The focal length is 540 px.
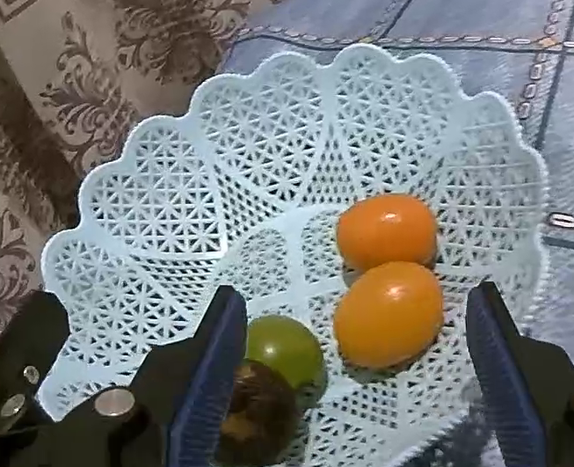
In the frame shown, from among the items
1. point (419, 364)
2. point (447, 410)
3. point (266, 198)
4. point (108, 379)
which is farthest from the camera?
point (266, 198)

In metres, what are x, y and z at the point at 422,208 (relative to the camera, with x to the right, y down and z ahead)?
(0.053, -0.009, 0.209)

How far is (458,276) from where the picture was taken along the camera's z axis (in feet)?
0.68

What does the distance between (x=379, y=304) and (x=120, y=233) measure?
0.470ft

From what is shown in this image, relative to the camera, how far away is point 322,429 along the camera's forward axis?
19.3cm

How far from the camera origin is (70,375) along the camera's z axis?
207mm

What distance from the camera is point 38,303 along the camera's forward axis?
6.29 inches

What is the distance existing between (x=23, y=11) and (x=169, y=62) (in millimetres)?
191

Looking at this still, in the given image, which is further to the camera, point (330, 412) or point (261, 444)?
point (330, 412)

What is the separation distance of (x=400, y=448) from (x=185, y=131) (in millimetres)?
197

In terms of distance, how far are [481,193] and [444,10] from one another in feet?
0.66

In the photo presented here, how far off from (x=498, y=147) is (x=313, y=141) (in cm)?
10.6

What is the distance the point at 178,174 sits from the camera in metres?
0.28

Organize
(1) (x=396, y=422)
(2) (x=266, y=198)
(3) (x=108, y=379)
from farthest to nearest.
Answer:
(2) (x=266, y=198) > (3) (x=108, y=379) > (1) (x=396, y=422)

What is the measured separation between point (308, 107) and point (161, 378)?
0.21 meters

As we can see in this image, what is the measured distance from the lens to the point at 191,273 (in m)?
0.27

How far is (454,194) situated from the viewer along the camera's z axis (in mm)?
223

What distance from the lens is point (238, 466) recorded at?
174 mm

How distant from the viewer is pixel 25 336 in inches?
5.66

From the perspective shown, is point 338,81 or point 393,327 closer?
point 393,327

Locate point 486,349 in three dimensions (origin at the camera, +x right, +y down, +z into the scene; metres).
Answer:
(0.039, 0.024, 0.101)

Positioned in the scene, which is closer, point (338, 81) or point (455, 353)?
point (455, 353)

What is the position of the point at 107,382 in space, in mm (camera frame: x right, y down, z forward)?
(-77, 64, 216)
